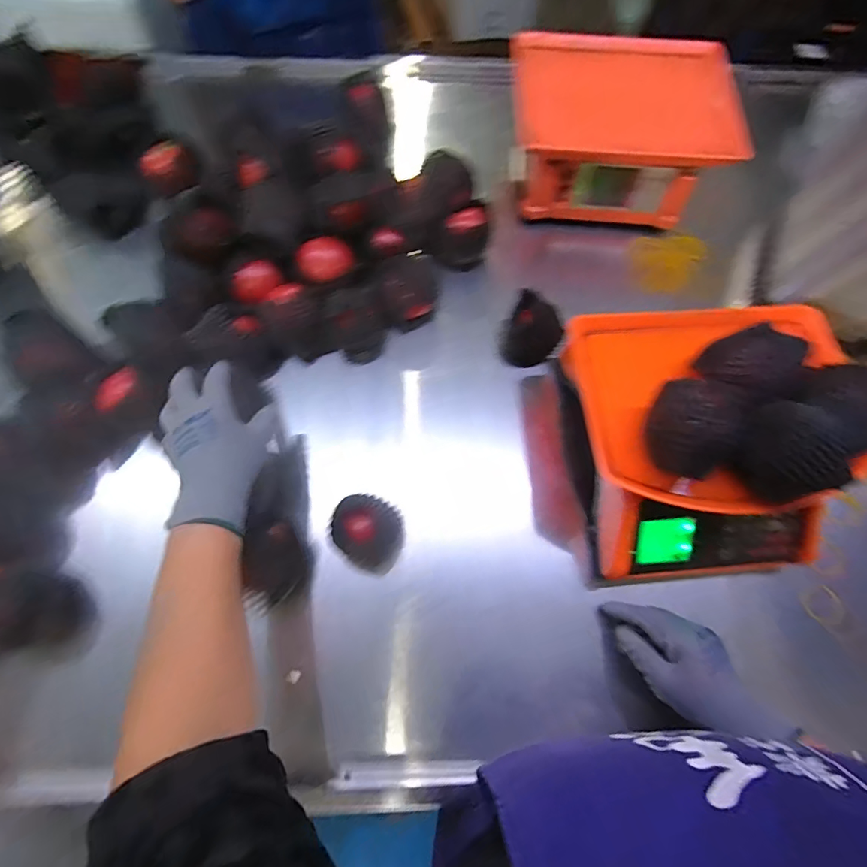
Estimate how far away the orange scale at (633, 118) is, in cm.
66.2
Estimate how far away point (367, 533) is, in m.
0.438
